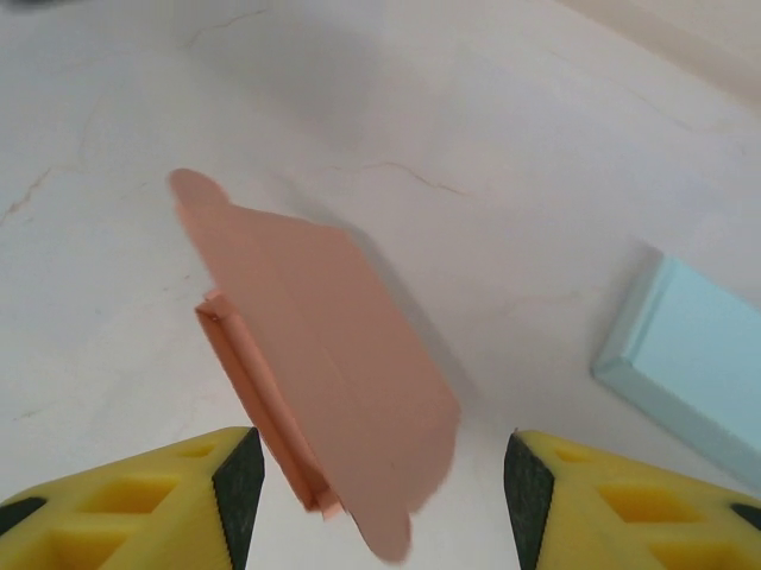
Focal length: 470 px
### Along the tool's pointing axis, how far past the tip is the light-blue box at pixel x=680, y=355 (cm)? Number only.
20.0

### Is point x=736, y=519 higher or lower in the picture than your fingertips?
lower

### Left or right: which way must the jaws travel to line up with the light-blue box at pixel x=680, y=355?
right

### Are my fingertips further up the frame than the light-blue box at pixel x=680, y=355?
no

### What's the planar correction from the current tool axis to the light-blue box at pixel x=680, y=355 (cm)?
20.8 right; 11.7 down

